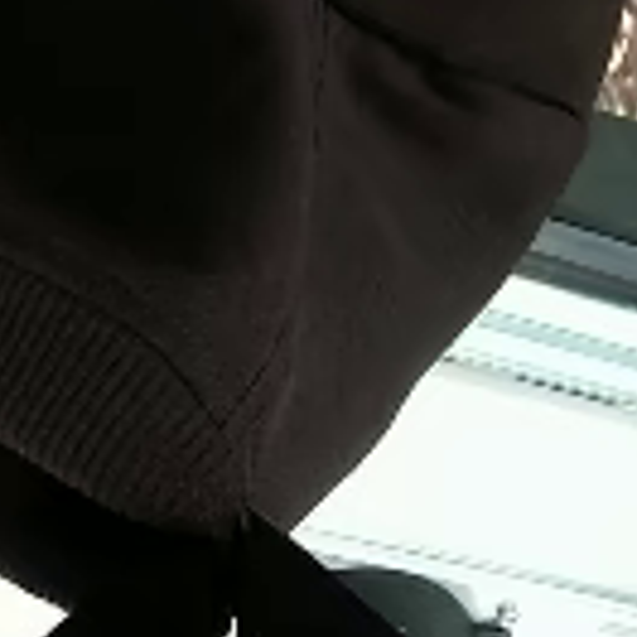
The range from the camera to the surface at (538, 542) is 46.3 cm.
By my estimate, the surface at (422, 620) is 47.4 cm from the camera.
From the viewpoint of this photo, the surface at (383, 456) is 43.7 cm away.
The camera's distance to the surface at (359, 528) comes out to 45.4 cm.
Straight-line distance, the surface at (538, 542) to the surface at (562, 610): 4.0 cm.
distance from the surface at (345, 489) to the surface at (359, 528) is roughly 2.1 cm
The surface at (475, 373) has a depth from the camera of 42.0 cm.
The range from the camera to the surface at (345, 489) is 44.4 cm.
